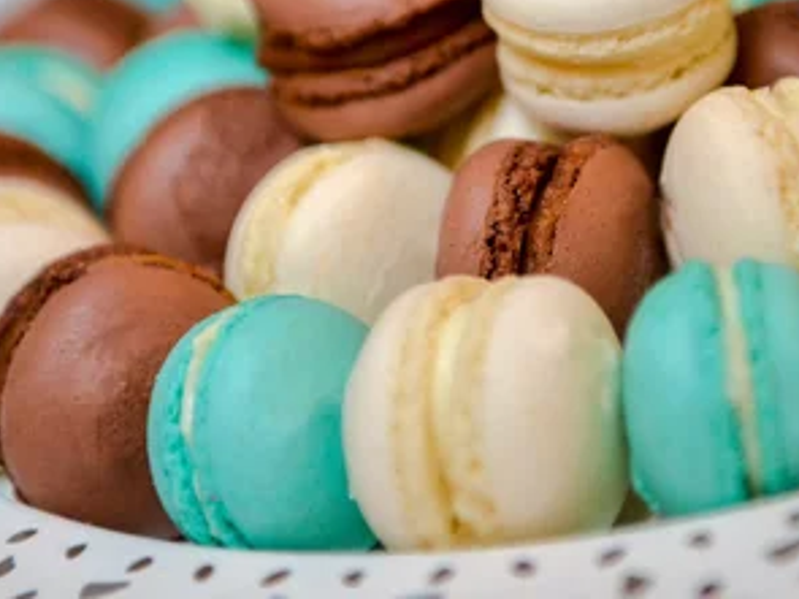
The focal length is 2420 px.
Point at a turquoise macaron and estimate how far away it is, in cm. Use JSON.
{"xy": [258, 429], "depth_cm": 36.7}
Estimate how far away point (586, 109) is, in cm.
41.1
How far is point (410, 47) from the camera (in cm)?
42.8
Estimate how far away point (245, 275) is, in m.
0.412
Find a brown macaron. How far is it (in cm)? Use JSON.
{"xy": [88, 380], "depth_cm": 38.6}
